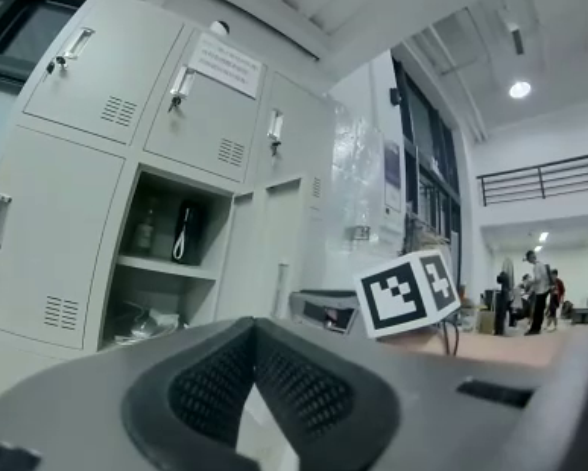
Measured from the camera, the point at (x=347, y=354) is 3 in away.
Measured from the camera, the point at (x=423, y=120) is 149 in away.
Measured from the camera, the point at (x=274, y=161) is 25 in away.
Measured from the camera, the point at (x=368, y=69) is 78 in away.
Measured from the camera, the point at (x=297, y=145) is 27 in away.
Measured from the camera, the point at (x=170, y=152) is 18 in away.
